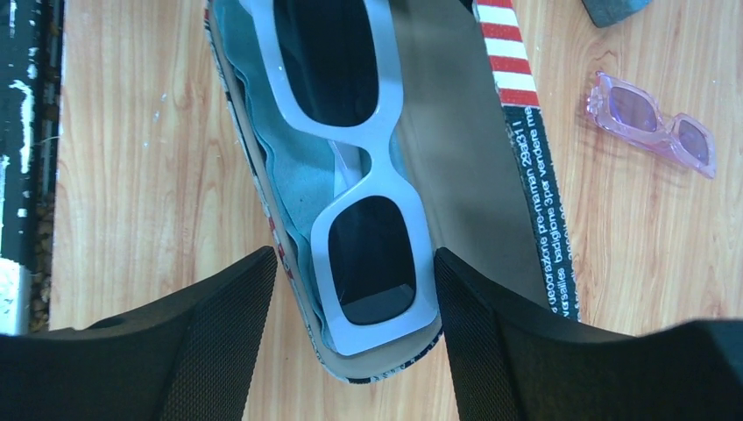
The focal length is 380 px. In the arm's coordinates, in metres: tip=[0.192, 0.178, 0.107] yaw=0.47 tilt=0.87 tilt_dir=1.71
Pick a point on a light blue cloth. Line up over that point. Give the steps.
Light blue cloth: at (300, 160)
Spot straight below the gripper: (353, 257)
Error right in the picture ≈ -0.022 m
Error up in the picture ≈ 0.037 m
Picture right, in the arm's axes = (cos(yaw), sin(yaw)) = (cos(0.47), sin(0.47)) = (0.892, 0.453)
Picture up, in the arm's axes = (-sin(yaw), cos(yaw)) = (-0.453, 0.892)
Move = error right × picture right + error up × picture up = -0.022 × (0.892, 0.453) + 0.037 × (-0.453, 0.892) = (-0.036, 0.023) m
Goal = tip + move = (0.192, 0.178) + (-0.036, 0.023) = (0.156, 0.201) m
Distance to move = √((-0.036)² + 0.023²) = 0.043 m
Lined up before moving (within 0.02 m)? 0.043 ≥ 0.02, so no
